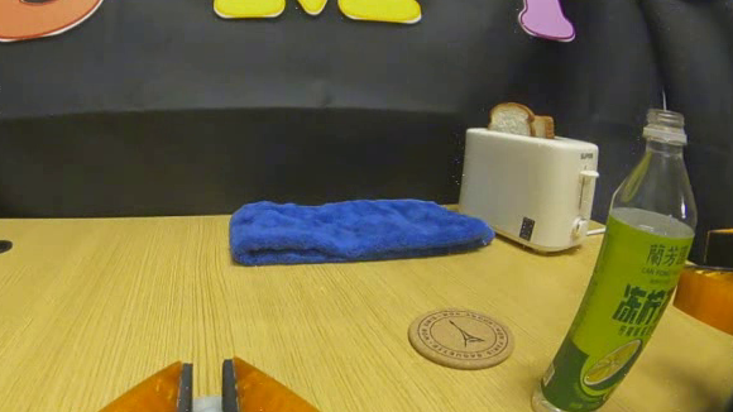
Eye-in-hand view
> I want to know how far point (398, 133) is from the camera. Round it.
approximately 63 centimeters
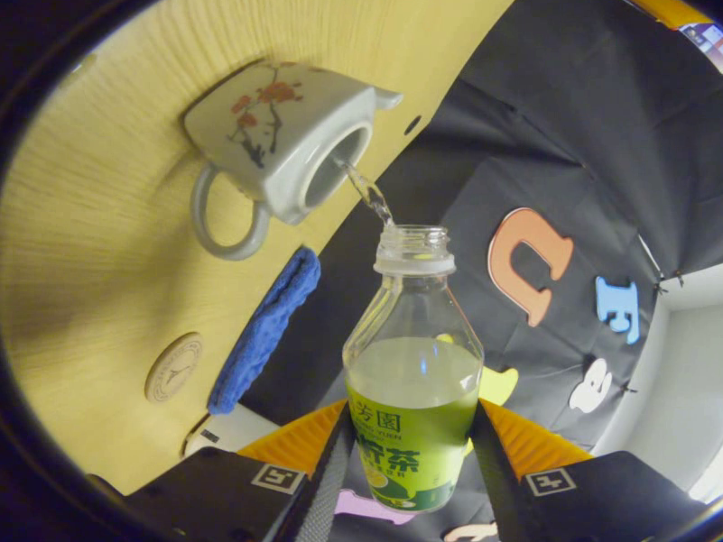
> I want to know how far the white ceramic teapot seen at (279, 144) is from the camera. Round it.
approximately 7 centimeters
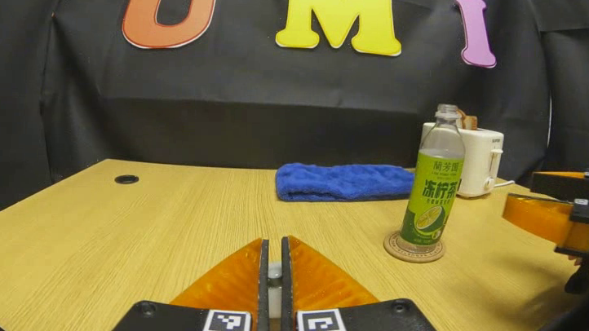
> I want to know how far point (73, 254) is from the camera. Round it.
approximately 20 centimeters
